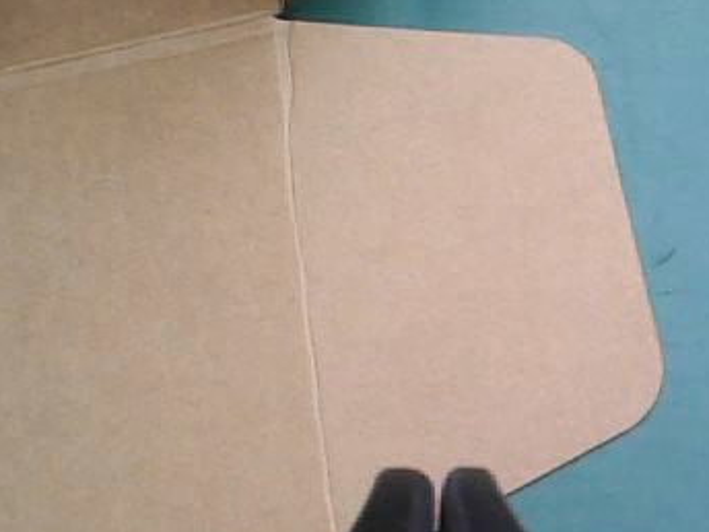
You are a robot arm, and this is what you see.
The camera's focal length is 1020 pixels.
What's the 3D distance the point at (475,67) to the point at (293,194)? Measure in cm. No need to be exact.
7
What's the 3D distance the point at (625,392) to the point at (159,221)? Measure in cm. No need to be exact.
15
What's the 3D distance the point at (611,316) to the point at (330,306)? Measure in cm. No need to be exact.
8
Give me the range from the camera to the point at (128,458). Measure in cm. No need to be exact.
30
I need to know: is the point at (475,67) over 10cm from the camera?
Yes
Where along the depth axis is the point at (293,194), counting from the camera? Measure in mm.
316
